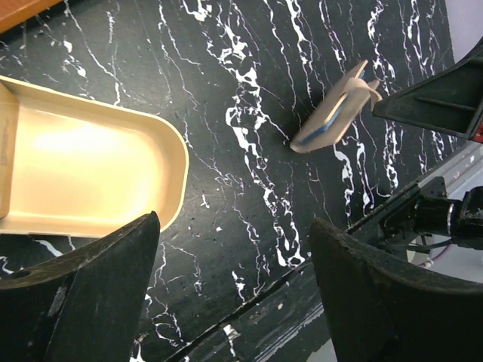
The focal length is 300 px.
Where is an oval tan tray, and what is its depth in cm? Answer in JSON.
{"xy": [93, 165], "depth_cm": 25.1}
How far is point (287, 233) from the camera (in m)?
0.371
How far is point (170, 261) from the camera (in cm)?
29.4
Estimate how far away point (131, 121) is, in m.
0.252
